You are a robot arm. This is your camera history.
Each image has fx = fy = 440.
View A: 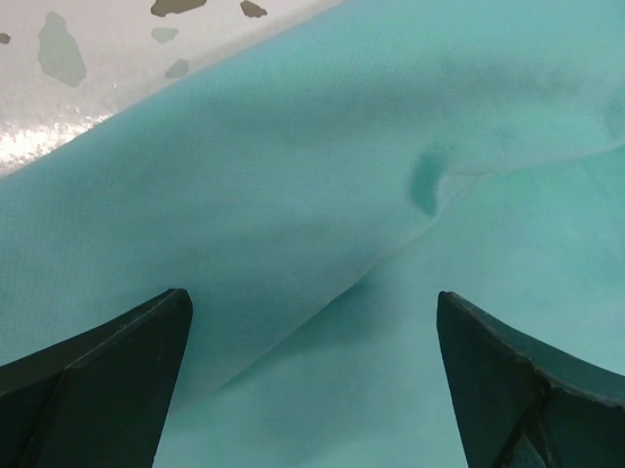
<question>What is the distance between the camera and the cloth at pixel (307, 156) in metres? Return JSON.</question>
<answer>{"answer_m": 0.154}</answer>
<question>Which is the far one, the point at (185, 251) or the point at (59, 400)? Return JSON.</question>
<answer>{"answer": "point at (185, 251)"}</answer>
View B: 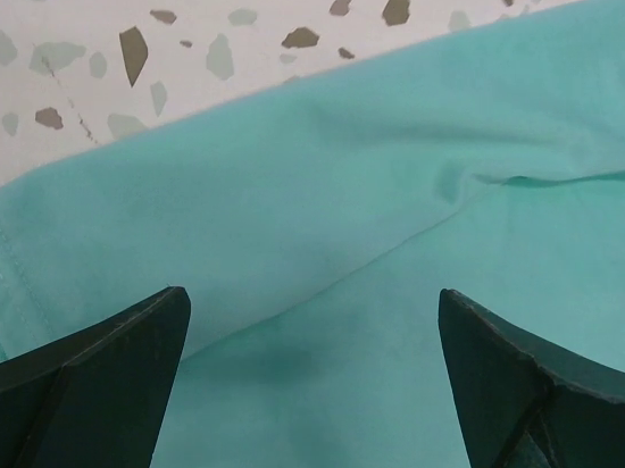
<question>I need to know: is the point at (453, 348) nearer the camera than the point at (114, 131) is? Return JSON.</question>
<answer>{"answer": true}</answer>
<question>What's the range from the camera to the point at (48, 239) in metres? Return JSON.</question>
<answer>{"answer_m": 0.187}</answer>
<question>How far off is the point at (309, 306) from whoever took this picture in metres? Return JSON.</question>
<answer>{"answer_m": 0.209}</answer>
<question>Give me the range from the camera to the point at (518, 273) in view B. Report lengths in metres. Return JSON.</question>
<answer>{"answer_m": 0.236}</answer>
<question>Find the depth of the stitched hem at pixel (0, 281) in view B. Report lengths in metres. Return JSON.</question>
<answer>{"answer_m": 0.183}</answer>
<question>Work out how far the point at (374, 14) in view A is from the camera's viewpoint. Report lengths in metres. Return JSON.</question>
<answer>{"answer_m": 0.145}</answer>
